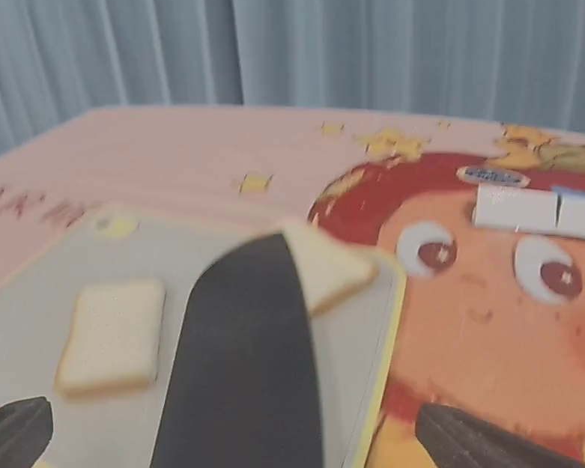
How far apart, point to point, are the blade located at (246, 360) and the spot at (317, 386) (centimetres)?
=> 3.5cm
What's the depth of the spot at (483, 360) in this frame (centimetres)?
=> 18.6cm
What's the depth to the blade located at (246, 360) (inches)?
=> 6.9in
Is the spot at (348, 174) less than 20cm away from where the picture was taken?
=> No
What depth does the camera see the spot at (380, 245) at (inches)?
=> 10.5in
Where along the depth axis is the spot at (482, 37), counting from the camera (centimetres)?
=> 79.4cm
